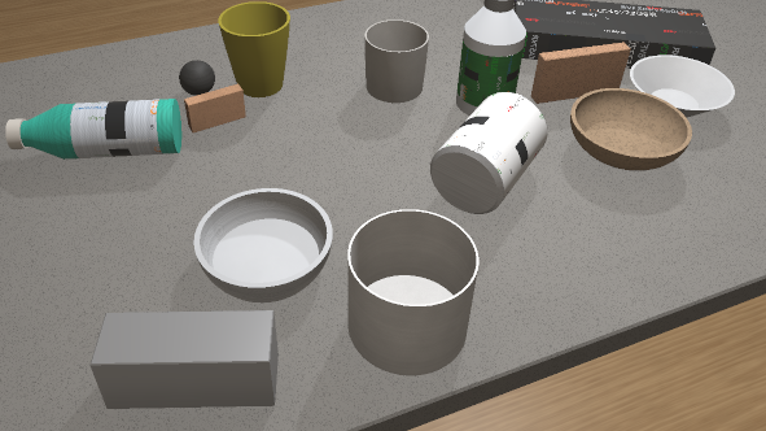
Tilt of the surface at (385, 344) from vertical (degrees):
0 degrees
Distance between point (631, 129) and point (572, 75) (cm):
9 centimeters
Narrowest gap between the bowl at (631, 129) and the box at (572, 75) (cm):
4 centimeters
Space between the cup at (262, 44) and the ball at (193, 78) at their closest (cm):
2 centimeters
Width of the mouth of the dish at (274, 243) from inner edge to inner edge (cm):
11 centimeters
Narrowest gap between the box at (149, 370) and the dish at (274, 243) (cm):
4 centimeters
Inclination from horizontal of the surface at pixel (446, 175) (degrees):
90 degrees
